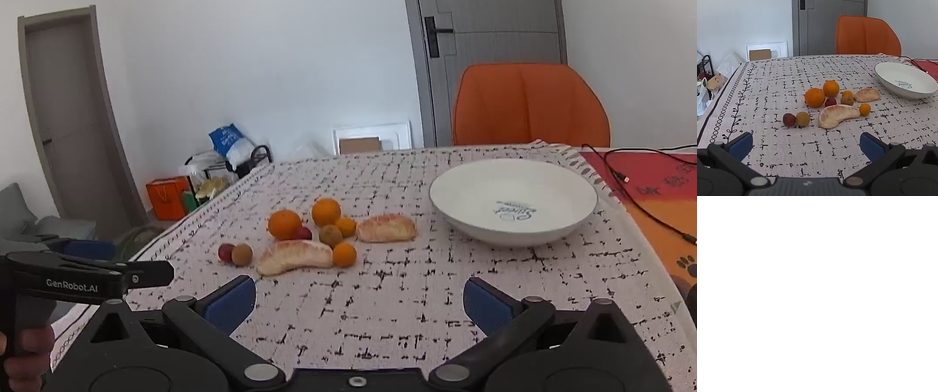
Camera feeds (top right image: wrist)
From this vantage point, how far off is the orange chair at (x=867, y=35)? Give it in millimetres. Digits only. 937
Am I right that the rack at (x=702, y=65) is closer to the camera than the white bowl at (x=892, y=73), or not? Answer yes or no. No
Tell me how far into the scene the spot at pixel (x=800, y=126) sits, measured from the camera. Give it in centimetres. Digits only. 28.9
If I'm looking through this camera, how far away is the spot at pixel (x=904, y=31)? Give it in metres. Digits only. 1.193
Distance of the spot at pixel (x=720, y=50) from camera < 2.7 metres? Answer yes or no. Yes
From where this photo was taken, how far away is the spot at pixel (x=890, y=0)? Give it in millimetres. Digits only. 1251
